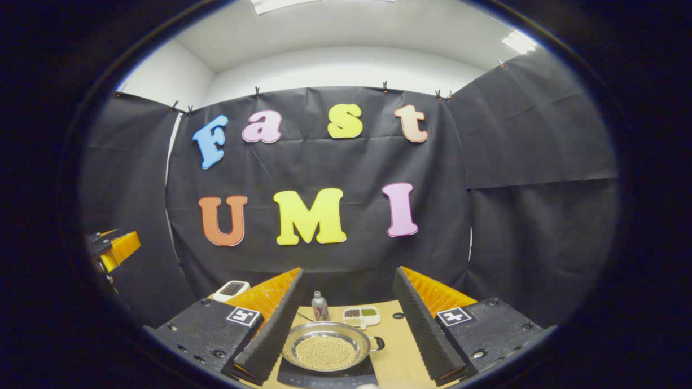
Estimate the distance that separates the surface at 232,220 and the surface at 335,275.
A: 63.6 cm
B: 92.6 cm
A: 63.6 cm
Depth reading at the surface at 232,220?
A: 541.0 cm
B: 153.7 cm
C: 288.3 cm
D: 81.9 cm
D: 81.9 cm
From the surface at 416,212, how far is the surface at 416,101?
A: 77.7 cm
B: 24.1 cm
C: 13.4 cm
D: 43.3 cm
A: 77.7 cm
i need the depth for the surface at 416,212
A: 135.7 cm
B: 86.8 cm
B: 86.8 cm
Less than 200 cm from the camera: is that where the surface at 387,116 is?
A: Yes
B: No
A: Yes
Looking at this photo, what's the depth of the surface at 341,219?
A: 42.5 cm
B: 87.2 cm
B: 87.2 cm
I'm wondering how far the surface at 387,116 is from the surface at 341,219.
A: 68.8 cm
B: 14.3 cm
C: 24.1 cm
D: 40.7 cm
A: 68.8 cm
